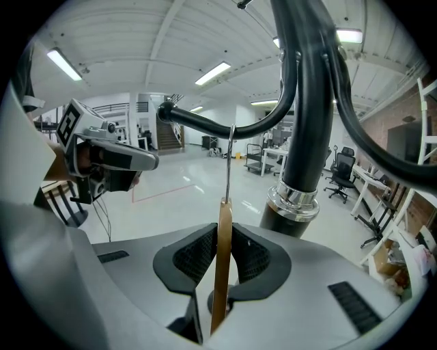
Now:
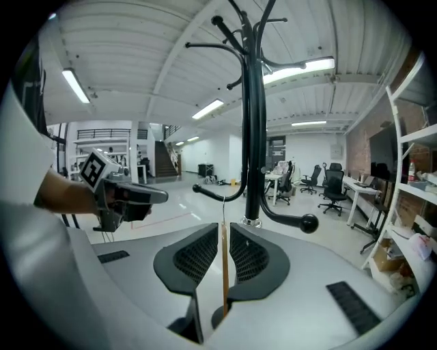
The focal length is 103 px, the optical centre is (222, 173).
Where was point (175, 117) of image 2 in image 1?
[176, 84]
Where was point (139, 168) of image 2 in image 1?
[140, 141]
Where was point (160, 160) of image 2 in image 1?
[162, 132]
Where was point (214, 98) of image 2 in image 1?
[219, 61]
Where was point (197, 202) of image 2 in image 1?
[201, 175]
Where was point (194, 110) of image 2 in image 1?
[197, 75]
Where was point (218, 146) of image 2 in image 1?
[223, 117]
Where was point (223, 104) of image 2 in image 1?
[230, 69]
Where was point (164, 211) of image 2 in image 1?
[167, 184]
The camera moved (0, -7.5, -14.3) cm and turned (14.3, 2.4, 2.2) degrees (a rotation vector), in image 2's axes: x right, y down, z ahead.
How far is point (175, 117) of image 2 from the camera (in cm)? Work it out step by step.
Match in image 1: (176, 84)
Lens distortion: too large to triangulate
Depth ≈ 349.7 cm
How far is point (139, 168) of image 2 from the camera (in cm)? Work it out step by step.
Match in image 1: (140, 141)
Lens distortion: too large to triangulate
Depth ≈ 370.1 cm
